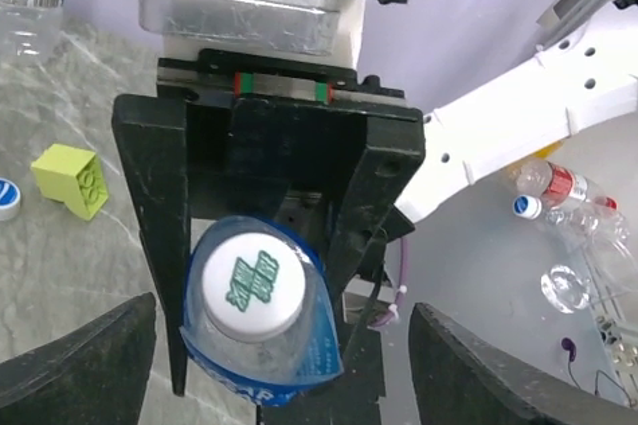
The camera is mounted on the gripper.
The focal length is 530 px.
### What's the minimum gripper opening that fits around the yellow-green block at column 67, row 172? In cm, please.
About 6.2 centimeters, judging by the image.

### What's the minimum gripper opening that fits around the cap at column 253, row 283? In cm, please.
About 2.9 centimeters, judging by the image.

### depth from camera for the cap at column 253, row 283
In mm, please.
147 millimeters from the camera.

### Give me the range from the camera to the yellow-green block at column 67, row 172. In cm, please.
About 39.7 centimeters from the camera.

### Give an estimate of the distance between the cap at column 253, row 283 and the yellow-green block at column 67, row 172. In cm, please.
approx 30.7 centimeters

